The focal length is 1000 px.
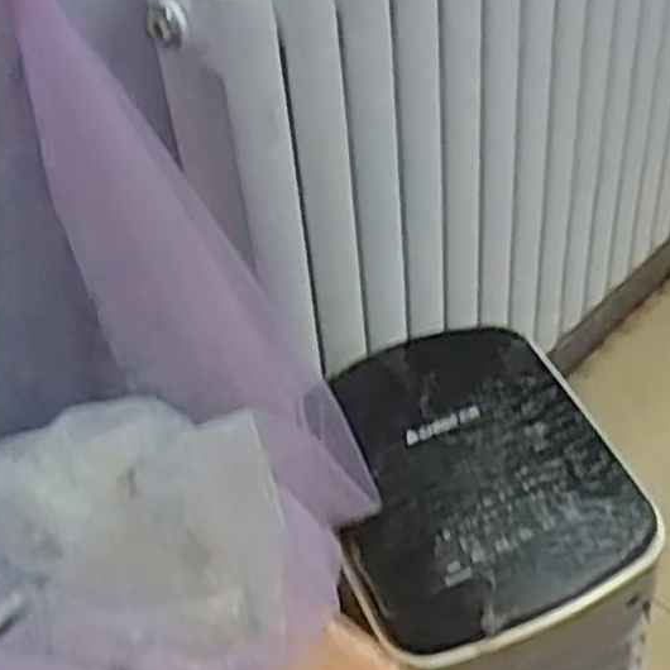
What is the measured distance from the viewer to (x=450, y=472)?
2.562ft

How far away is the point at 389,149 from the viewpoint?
946mm

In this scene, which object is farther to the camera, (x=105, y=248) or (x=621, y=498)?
(x=621, y=498)

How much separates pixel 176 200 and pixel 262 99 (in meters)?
0.13

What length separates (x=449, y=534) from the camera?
746 mm

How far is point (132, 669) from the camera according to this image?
0.43m

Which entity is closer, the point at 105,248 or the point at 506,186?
the point at 105,248

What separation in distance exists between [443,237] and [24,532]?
625 mm

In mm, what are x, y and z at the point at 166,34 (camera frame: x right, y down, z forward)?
(-118, -212, 707)

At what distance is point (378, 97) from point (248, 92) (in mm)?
163

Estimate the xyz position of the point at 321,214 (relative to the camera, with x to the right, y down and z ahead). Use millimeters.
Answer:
(-11, -111, 913)

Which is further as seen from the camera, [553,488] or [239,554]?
[553,488]

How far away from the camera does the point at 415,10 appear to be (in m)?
0.84

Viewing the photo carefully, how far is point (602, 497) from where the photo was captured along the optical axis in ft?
2.49

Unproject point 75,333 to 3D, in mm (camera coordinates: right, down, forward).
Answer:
(-195, -3, 780)

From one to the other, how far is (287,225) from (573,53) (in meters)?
0.43

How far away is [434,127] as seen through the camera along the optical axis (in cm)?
96.6

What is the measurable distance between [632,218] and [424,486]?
0.74 meters

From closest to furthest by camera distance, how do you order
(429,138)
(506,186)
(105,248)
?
(105,248) → (429,138) → (506,186)

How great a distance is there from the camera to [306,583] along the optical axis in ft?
1.86

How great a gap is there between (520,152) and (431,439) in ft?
1.41

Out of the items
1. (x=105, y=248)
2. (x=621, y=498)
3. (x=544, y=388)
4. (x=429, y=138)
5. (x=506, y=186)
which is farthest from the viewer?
(x=506, y=186)

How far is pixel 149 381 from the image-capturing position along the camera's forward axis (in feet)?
2.44
